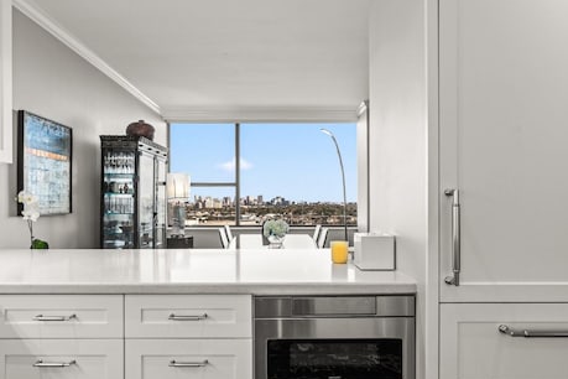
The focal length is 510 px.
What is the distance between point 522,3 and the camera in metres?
1.64

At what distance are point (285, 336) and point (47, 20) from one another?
3.30 m

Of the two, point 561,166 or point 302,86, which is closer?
point 561,166

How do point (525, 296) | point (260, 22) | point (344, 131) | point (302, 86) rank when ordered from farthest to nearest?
point (344, 131) → point (302, 86) → point (260, 22) → point (525, 296)

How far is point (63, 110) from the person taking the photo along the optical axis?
4.24m

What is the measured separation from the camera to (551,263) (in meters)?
1.63

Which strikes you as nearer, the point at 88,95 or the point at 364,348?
the point at 364,348

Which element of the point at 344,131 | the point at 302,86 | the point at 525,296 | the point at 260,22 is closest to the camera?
the point at 525,296

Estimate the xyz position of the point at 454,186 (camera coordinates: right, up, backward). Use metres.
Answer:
(0.54, 0.01, -1.62)

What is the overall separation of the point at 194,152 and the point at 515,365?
7270mm

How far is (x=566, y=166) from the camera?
5.34 ft

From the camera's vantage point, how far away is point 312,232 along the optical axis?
27.6 feet

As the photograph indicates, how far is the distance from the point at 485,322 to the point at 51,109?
141 inches

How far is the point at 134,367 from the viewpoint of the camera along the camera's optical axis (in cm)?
170

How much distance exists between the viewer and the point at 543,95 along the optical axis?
1.63 metres

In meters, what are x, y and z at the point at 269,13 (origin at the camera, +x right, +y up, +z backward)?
(-0.12, 1.36, -3.96)

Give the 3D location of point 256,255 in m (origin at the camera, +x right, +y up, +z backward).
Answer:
(-0.14, -0.33, -2.54)

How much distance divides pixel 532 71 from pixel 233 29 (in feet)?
10.1

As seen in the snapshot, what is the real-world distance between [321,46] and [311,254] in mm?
2734

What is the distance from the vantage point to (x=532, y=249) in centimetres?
163

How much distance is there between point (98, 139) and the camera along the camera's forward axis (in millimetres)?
5189

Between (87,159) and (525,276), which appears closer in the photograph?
(525,276)

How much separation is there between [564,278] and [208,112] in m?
7.06
